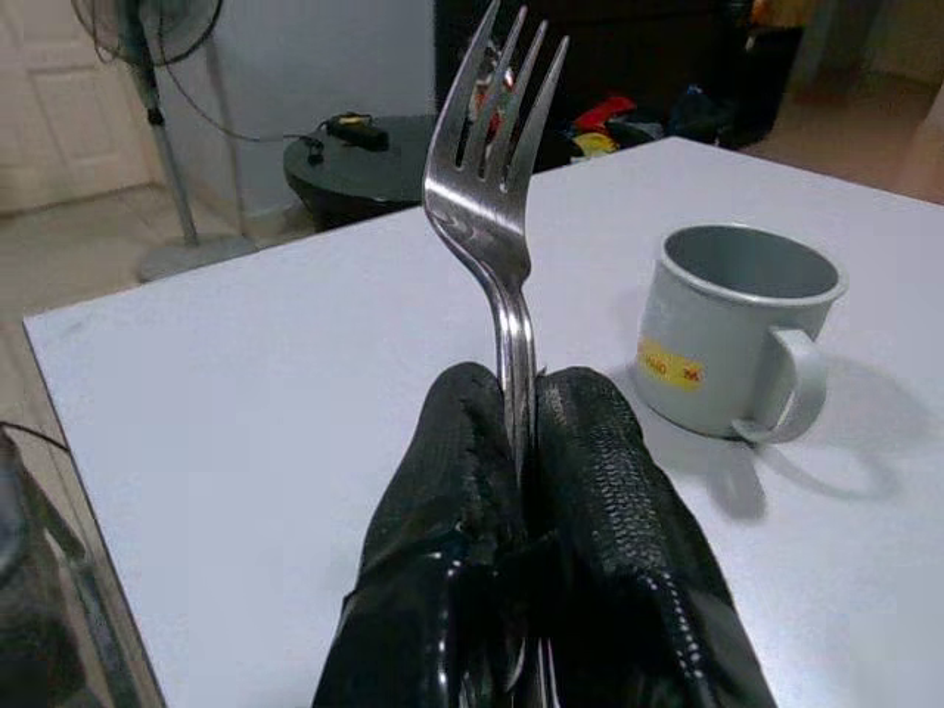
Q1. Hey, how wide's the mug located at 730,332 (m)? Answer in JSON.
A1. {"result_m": 0.082}

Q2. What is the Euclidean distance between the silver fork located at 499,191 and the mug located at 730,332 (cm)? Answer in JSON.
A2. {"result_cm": 18.1}

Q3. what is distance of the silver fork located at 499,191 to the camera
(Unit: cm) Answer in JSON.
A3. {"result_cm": 12.5}

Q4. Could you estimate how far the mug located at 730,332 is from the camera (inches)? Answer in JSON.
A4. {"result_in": 10.5}

